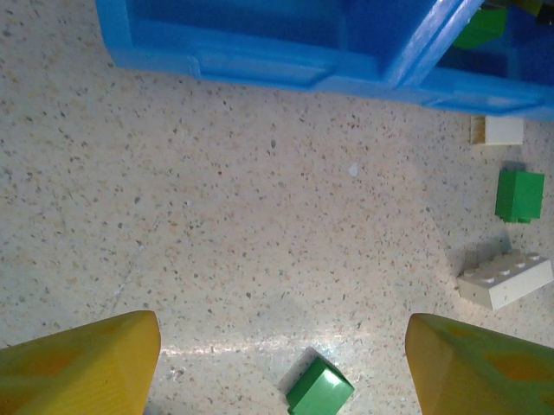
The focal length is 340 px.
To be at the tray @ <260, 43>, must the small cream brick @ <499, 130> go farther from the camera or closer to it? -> closer
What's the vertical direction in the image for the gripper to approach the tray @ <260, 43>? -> up
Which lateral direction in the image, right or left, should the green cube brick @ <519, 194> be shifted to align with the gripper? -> left
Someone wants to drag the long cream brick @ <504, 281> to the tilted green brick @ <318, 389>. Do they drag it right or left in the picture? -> left
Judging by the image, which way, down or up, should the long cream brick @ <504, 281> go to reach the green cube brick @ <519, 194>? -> up
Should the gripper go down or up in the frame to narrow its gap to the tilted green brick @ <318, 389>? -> down
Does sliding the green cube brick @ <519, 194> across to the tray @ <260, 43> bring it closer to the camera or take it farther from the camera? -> closer
